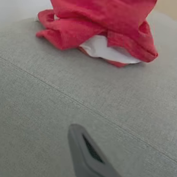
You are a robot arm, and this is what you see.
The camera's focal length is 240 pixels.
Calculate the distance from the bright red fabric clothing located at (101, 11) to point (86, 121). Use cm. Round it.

18 centimeters.

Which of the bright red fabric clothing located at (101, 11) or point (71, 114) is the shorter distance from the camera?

Point (71, 114).

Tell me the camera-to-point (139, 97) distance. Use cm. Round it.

39 centimeters.

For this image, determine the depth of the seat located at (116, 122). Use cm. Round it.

35 centimeters.

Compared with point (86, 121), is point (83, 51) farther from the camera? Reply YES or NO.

YES.

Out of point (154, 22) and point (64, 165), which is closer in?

Point (64, 165).

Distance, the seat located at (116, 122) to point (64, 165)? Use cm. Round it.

10 centimeters.

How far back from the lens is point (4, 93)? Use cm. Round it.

36 centimeters.

